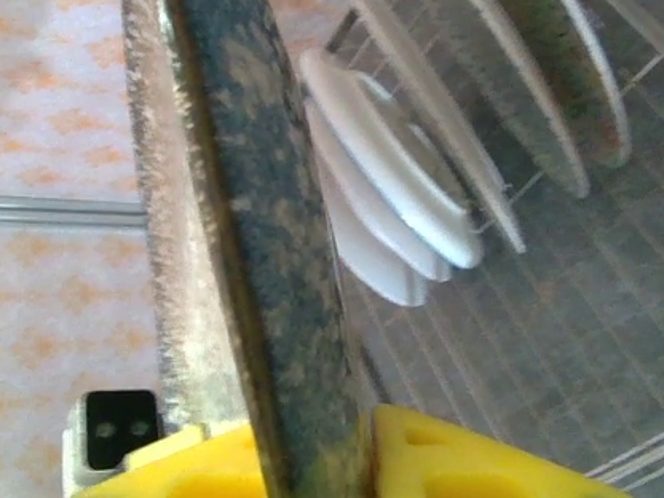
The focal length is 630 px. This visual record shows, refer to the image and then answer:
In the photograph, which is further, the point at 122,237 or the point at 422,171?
the point at 122,237

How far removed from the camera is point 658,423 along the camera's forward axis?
0.431 m

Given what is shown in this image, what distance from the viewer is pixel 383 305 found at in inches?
25.13

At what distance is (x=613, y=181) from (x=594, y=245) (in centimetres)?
5.0

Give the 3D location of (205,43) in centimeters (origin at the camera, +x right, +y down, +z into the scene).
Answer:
(-1.1, -1.7, 5.1)

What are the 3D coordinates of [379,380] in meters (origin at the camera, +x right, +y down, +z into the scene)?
(0.048, 0.132, 0.643)

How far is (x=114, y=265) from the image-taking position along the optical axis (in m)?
0.947

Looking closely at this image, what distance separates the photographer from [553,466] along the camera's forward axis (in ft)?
0.239

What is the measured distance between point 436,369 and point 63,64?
48.1 cm

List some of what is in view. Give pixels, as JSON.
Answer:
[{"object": "grey speckled plate", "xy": [519, 13]}]

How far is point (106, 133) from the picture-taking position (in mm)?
770

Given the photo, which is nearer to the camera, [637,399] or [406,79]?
[406,79]

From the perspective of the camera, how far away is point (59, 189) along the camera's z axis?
876 millimetres

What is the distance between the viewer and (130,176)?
88.6 centimetres

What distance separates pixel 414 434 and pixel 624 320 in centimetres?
41.7

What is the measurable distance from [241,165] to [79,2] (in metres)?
0.591

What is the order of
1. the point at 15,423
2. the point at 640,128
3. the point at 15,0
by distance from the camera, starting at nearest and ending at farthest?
1. the point at 640,128
2. the point at 15,0
3. the point at 15,423

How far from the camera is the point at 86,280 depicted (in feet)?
3.005
